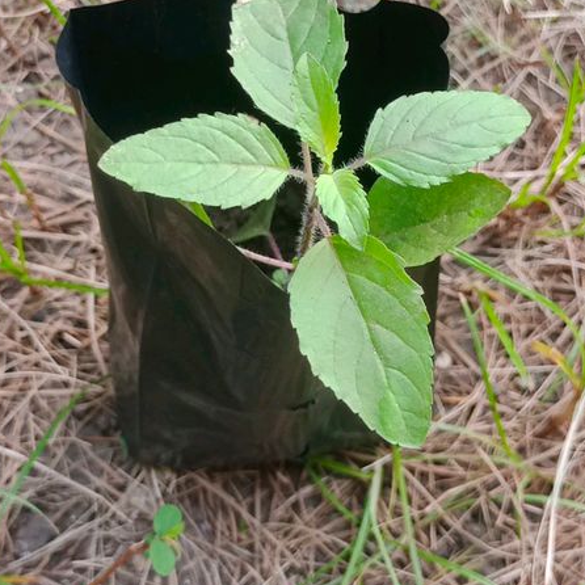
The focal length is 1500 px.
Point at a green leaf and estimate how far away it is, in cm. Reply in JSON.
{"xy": [366, 335], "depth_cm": 41.3}
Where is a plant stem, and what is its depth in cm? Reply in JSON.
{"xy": [308, 203], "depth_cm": 44.9}
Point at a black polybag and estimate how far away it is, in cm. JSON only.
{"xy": [190, 269], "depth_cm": 44.5}
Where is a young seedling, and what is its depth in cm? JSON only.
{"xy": [367, 214], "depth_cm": 41.3}
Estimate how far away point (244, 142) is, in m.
0.421
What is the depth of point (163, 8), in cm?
46.4
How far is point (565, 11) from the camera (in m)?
0.640
